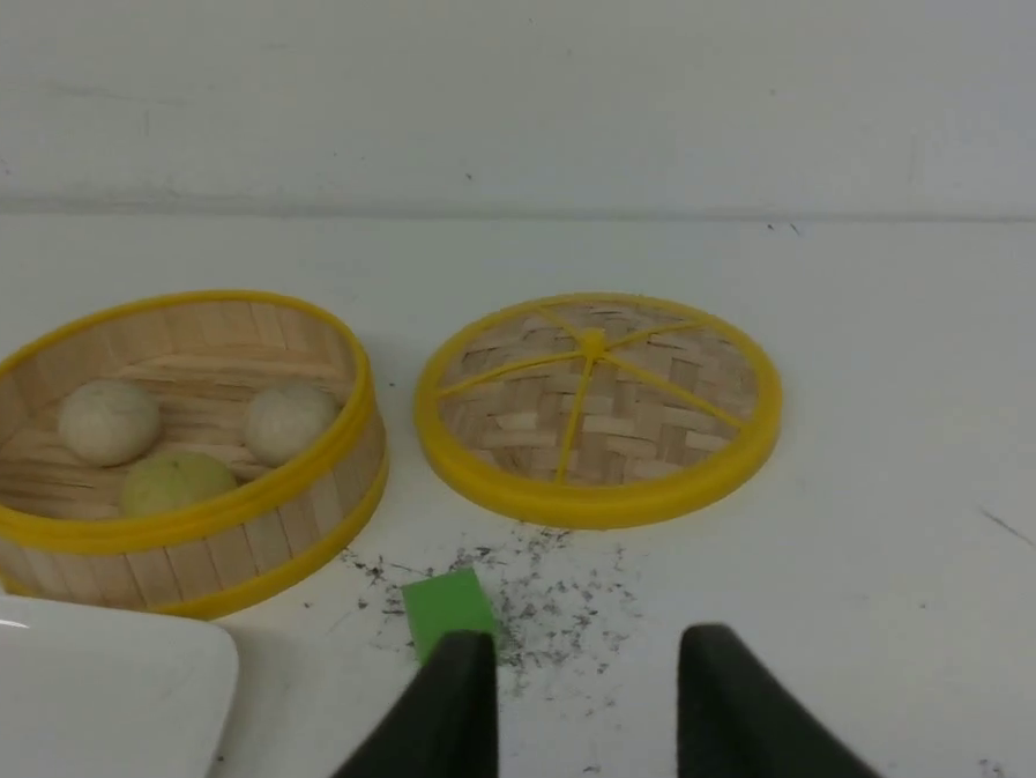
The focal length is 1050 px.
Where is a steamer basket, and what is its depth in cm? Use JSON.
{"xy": [597, 400], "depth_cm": 59.0}
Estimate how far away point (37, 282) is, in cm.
82.2
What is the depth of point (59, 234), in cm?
89.2
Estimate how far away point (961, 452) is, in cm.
58.2
